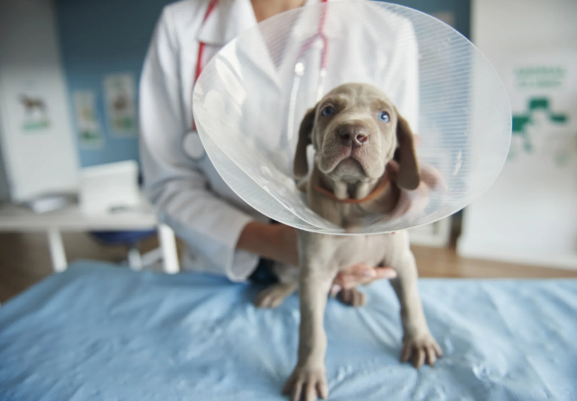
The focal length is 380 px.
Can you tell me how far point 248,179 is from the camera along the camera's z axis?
0.51m

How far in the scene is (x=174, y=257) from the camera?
6.52ft

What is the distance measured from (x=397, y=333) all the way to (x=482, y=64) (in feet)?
1.77

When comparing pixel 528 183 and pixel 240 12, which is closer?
pixel 240 12

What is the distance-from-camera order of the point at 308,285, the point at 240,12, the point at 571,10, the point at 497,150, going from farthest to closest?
the point at 571,10
the point at 240,12
the point at 308,285
the point at 497,150

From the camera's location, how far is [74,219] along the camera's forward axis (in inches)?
69.4

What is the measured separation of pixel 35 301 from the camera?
3.08 feet

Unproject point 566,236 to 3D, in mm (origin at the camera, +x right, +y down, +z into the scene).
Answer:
(1811, 231, 2449)

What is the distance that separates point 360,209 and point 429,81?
0.23m

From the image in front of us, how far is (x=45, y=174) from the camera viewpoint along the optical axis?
3971 mm

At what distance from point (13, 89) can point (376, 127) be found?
166 inches

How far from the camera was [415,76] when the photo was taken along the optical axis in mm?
610

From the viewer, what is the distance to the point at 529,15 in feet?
7.45

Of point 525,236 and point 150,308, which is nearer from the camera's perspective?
point 150,308

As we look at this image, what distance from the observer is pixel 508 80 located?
2.38 m

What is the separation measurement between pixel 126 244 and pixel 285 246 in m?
2.04

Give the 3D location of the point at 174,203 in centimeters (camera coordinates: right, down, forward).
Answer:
(-28, 1, 91)

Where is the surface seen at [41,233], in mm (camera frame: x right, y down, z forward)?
(-2251, 302, 3434)

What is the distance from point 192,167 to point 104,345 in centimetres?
45

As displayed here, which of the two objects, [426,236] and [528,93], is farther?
[426,236]

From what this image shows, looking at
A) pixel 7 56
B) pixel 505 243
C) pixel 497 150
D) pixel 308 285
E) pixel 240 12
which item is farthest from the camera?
pixel 7 56

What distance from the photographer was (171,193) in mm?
929

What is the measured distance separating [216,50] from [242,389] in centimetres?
70
